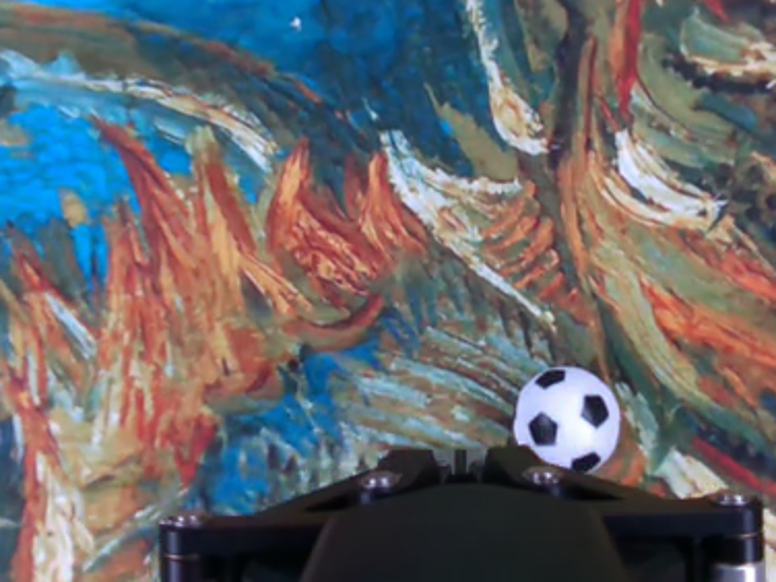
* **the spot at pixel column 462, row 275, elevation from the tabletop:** 0.0 centimetres
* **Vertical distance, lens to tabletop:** 32.9 centimetres
